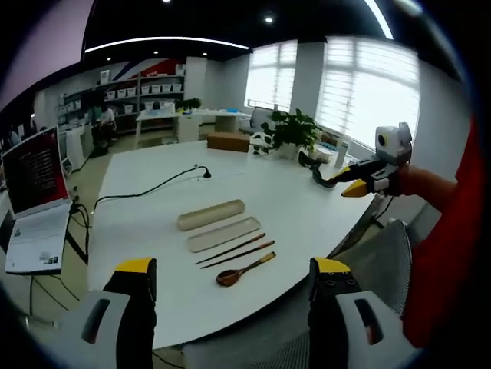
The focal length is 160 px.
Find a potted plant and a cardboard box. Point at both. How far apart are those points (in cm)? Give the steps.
Potted plant: at (295, 131), depth ≈ 103.6 cm
Cardboard box: at (229, 141), depth ≈ 111.4 cm
Difference across the image ≈ 47.0 cm
Depth difference = 111.4 - 103.6 = 7.8 cm
Straight-line distance = √(difference across the image² + depth difference²) = √(47.0² + 7.8²) = 47.6 cm
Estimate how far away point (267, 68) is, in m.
3.52
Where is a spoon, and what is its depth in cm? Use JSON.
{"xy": [227, 278], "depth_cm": 33.4}
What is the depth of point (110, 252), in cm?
33.2
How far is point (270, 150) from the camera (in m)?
1.13
